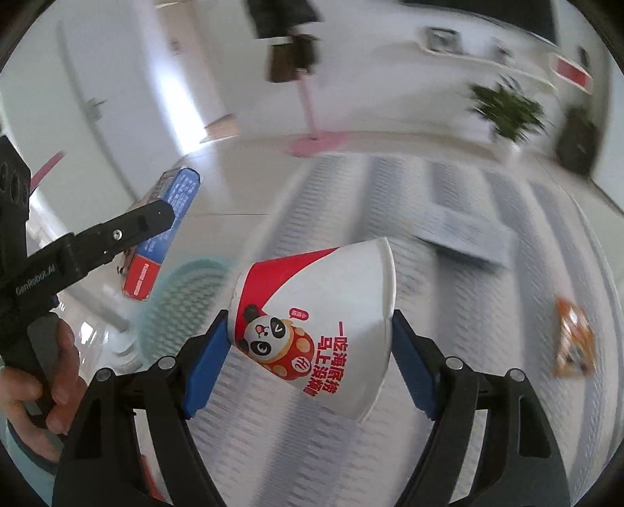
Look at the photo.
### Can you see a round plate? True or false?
False.

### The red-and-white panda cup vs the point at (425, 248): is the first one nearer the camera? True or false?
True.

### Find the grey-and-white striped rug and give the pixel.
(489, 296)

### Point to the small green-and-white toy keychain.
I can't see the small green-and-white toy keychain here.

